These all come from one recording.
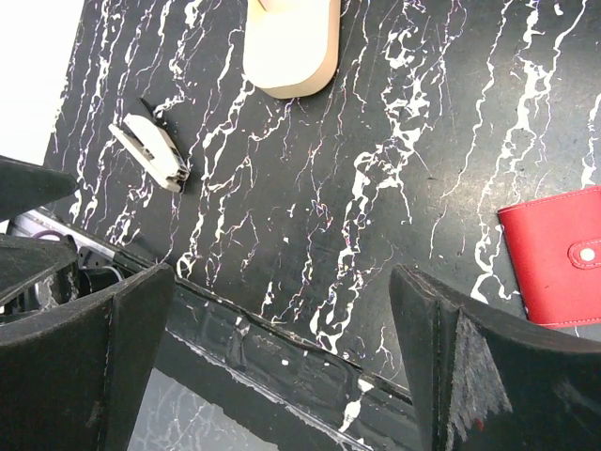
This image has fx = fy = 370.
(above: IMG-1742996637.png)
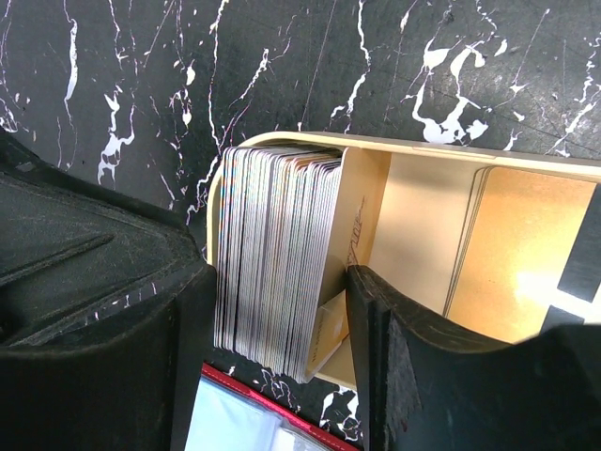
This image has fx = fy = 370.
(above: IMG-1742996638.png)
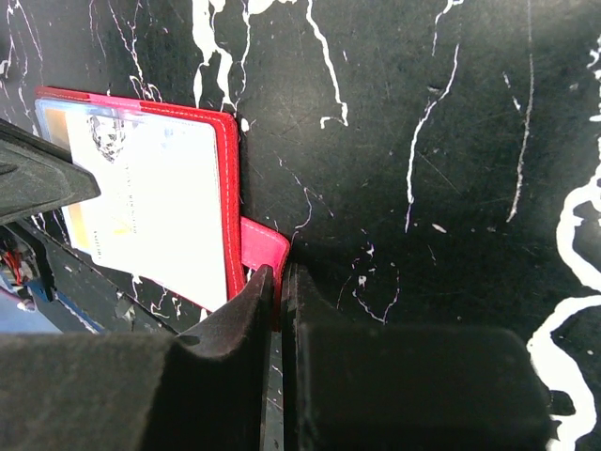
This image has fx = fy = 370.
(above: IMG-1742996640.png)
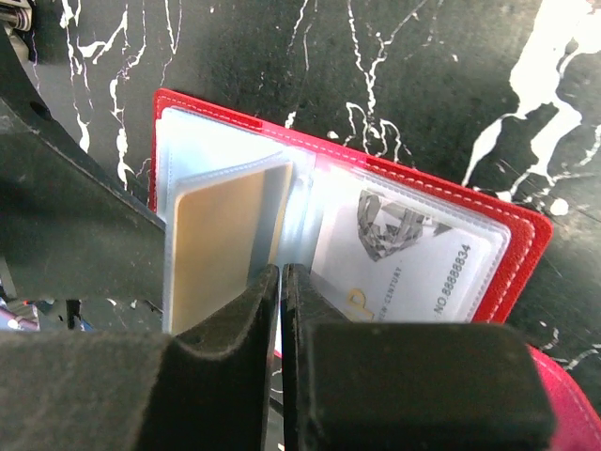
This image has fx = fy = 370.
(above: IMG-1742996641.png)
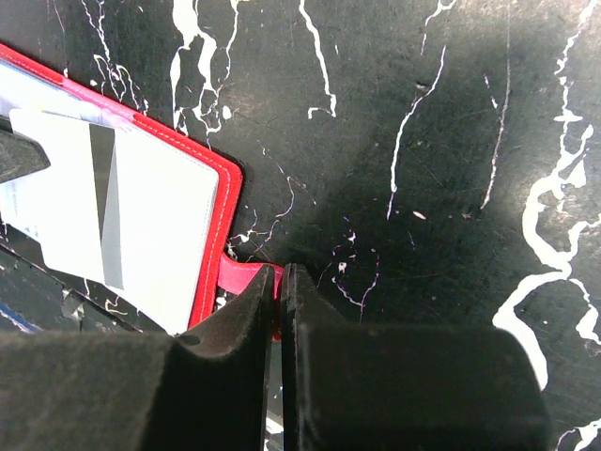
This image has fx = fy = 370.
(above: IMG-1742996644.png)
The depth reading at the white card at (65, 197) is 6.9 inches.
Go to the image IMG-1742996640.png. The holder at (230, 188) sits 5.8 inches from the camera.
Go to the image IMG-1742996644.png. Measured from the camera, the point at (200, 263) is 6.4 inches away.
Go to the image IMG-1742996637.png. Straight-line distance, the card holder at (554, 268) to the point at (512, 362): 11.1 inches.
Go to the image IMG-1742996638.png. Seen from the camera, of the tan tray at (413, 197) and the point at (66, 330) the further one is the tan tray at (413, 197).
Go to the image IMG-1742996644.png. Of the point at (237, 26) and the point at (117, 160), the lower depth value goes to the point at (237, 26).
